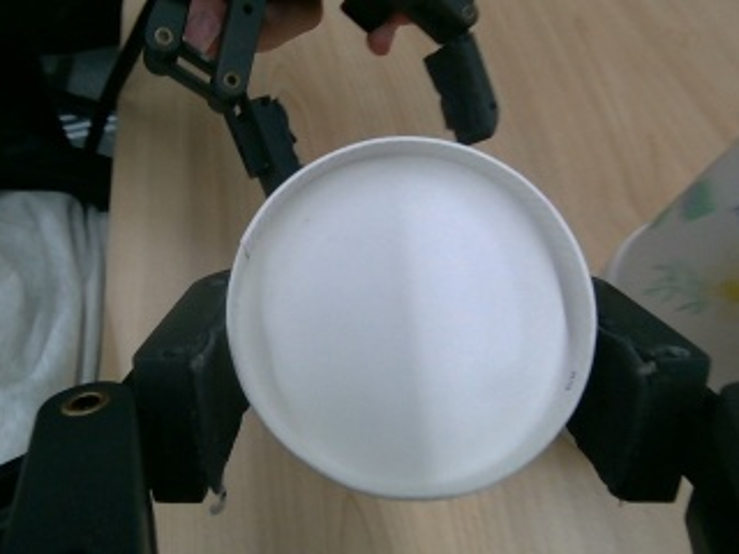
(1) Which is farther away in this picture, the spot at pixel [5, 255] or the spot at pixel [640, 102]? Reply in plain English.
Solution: The spot at pixel [640, 102] sits farther back.
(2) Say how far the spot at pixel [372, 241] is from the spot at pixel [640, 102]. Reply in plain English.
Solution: My estimate is 12.8 inches.
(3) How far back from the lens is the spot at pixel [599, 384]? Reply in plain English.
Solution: The depth is 3.1 inches.
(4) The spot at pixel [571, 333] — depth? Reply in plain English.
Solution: Maybe 3.0 inches.
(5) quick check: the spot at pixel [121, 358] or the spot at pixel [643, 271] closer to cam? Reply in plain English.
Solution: Looks like the spot at pixel [643, 271].
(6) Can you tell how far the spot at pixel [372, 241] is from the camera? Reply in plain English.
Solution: It's roughly 3.1 inches from the lens.
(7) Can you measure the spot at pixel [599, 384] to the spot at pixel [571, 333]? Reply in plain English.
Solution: approx 0.4 inches
